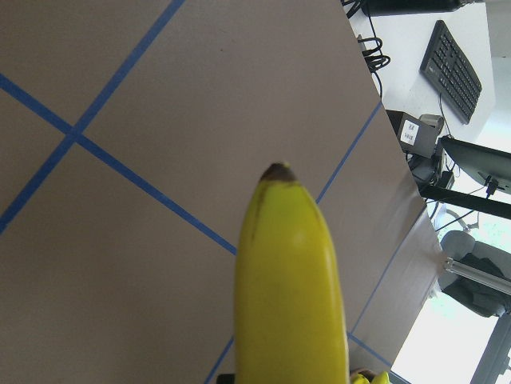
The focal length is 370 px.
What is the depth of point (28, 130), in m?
0.34
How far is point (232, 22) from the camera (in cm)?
45.0
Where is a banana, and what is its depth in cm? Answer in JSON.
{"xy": [290, 327], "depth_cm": 11.7}
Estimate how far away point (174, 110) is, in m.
0.43
